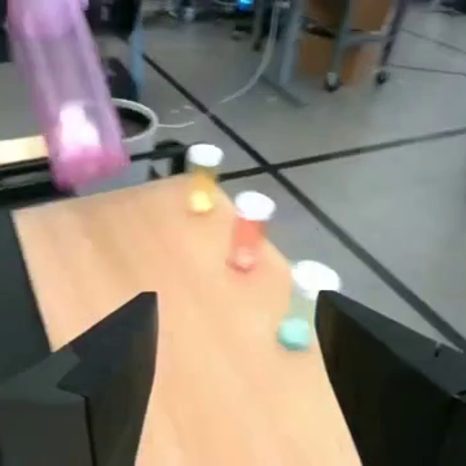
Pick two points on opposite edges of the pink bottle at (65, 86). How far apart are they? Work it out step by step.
Physical span ~ 2.2 cm
Edges: (32, 96), (104, 76)
Apparent span = sqrt((104 - 32)**2 + (96 - 76)**2) = 75 px
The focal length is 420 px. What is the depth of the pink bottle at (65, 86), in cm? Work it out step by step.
Depth = focal length * physical span / apparent span = 420 * 2.2 / 75 = 12.3 cm
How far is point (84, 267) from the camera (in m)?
0.331
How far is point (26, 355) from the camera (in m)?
0.433
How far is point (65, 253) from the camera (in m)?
0.342
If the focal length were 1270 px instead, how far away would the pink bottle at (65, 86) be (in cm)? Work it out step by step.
Depth = focal length * physical span / apparent span = 1270 * 2.2 / 75 = 37.3 cm
